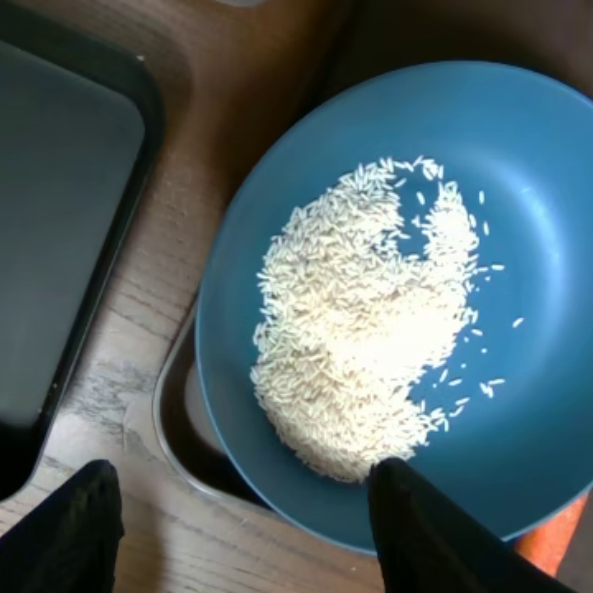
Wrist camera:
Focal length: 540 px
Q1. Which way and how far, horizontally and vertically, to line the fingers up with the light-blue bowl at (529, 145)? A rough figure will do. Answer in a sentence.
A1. That's 12 cm right and 3 cm up.

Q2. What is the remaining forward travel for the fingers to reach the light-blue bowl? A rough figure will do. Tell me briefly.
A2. Looks like 16 cm.

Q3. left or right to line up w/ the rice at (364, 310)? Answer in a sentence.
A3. The answer is right.

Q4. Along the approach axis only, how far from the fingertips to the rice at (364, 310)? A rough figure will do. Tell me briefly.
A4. About 15 cm, forward only.

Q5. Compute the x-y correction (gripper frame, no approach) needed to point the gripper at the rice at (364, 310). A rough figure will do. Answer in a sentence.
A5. The gripper should go 6 cm right and 4 cm down.

